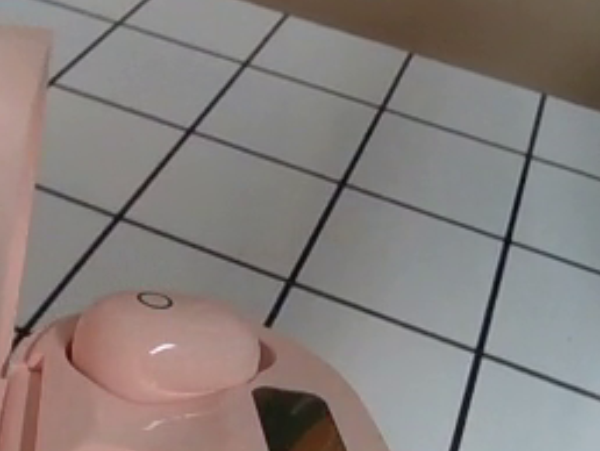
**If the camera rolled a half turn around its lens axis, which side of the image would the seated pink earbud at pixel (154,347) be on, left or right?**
right

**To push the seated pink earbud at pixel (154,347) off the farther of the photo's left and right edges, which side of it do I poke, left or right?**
left

